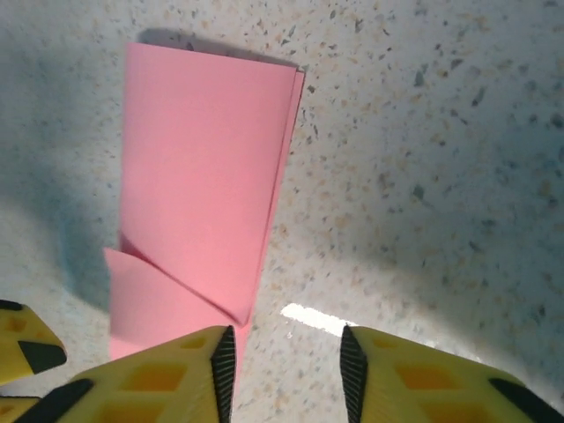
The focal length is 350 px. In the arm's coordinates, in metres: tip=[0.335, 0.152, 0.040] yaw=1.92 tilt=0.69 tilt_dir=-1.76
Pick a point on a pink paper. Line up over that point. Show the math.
Pink paper: at (208, 119)
Going straight down, the gripper lands at: (341, 304)
Error right in the image ≈ -0.063 m
Error up in the image ≈ 0.068 m
Image right, in the arm's axes = (cos(yaw), sin(yaw)) = (cos(1.92), sin(1.92)) = (-0.342, 0.940)
Image up, in the arm's axes = (-sin(yaw), cos(yaw)) = (-0.940, -0.342)
Move = error right * image right + error up * image up = -0.063 * (-0.342, 0.940) + 0.068 * (-0.940, -0.342) = (-0.042, -0.082) m
Goal = tip + move = (0.335, 0.152) + (-0.042, -0.082) = (0.293, 0.070) m
Distance to move = sqrt((-0.042)^2 + (-0.082)^2) = 0.092 m
Lined up already (within 0.02 m)? 0.092 >= 0.02, so no
